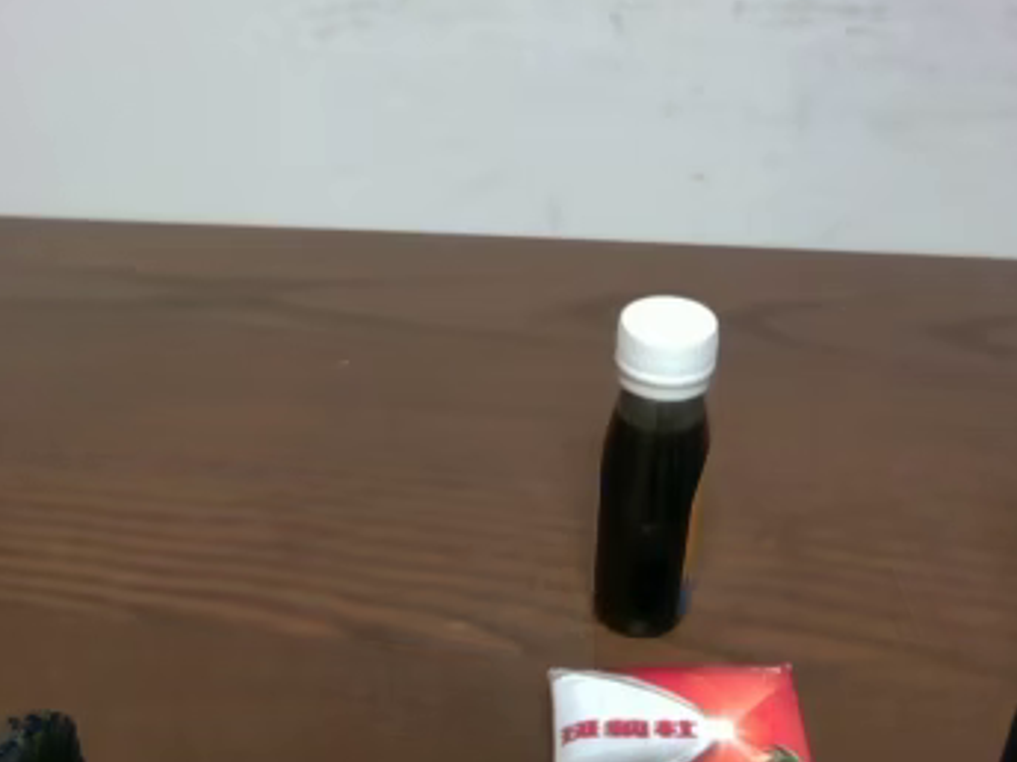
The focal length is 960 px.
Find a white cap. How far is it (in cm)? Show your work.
Position in the image: (669, 326)
Edges: (666, 296), (666, 400)
Size in the image = 400 − 296 = 104 px
Real size ≈ 3.2 cm
Depth = focal length × real size ÷ size in the image = 960 × 3.2 ÷ 104 = 29.5 cm
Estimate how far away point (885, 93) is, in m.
0.537
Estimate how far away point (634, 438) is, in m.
0.289
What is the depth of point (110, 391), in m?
0.470
